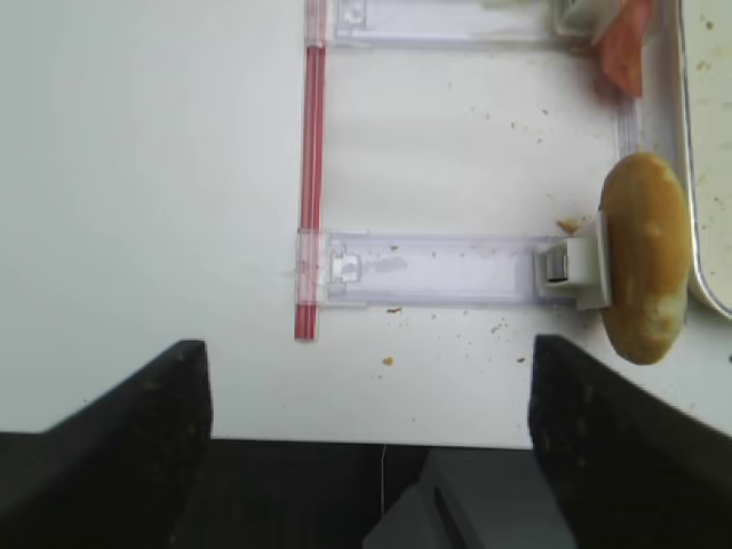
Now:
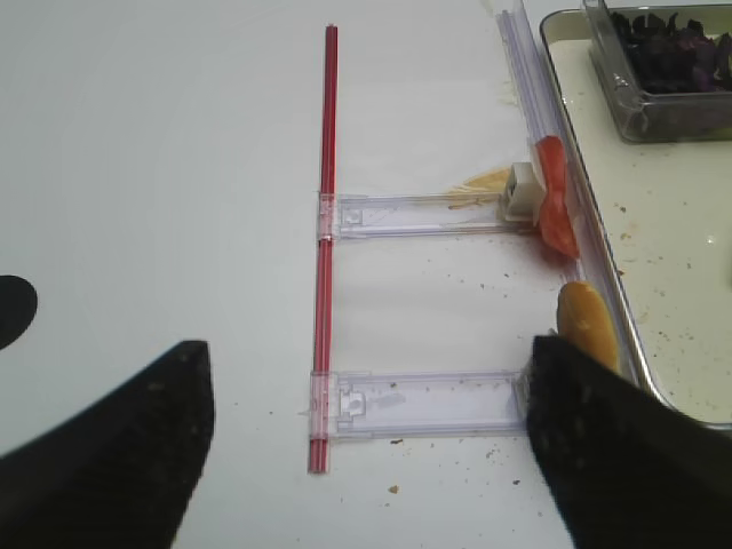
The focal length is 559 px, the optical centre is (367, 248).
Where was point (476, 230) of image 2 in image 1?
[515, 45]
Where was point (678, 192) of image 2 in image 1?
out of view
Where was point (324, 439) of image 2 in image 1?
[312, 305]
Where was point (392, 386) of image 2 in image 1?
[393, 248]
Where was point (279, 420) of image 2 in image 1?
[261, 281]
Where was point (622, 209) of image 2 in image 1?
[708, 25]
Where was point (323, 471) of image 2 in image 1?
[311, 339]
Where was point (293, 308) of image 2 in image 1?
[274, 142]
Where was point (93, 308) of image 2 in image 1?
[18, 126]
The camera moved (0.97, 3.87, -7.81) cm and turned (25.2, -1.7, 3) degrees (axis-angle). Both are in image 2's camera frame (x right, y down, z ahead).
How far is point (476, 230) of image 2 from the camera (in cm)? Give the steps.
Same point in image 1: (515, 45)
Lens distortion: small
Corrected for the turn = (515, 45) rotated by (-25.2, 1.7, -3) degrees = (520, 291)
Parallax in y = 291 - 230 = 61 px
Pixels from centre = 291 - 248 = 43 px
Depth = (focal length * move down - pixels from centre * move ahead) / parallax = (559 * 3.87 - 43 * (-7.81)) / 61 = (2163.33 - (-335.83)) / 61 = 2499.16 / 61 = 41.0 cm
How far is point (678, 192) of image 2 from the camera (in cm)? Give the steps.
Same point in image 1: out of view, so can't triangulate
Depth: about 41.0 cm
